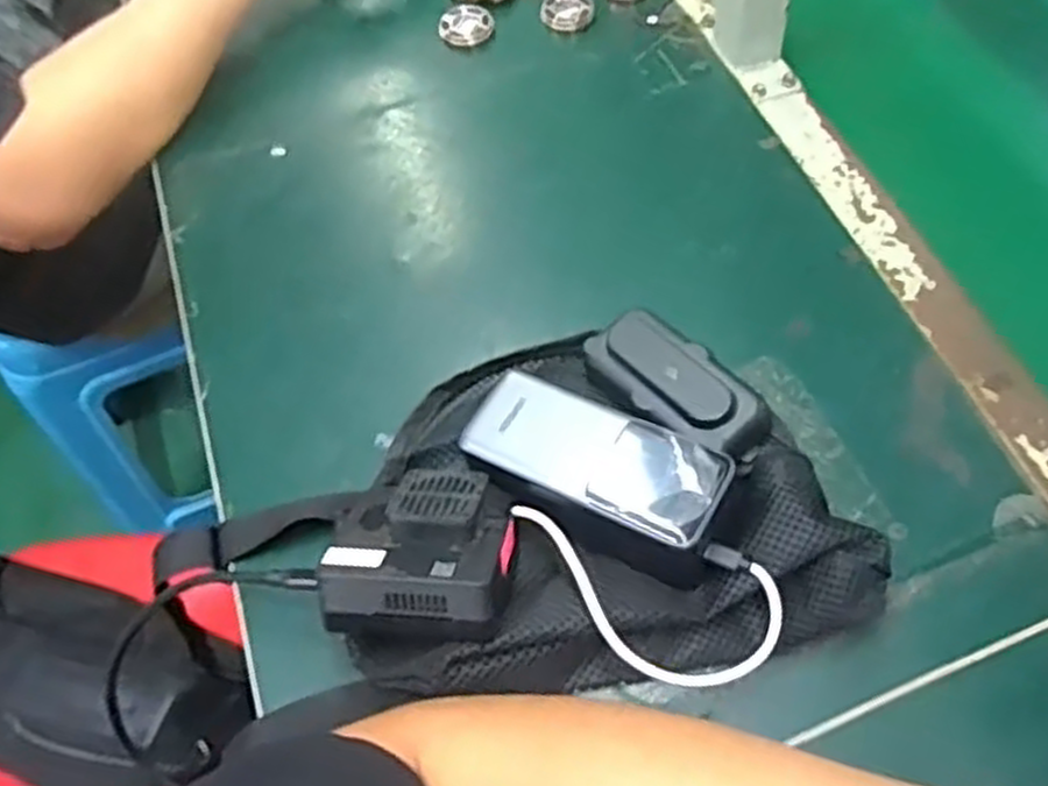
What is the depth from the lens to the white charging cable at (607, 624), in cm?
40.9
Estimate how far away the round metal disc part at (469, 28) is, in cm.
68.5
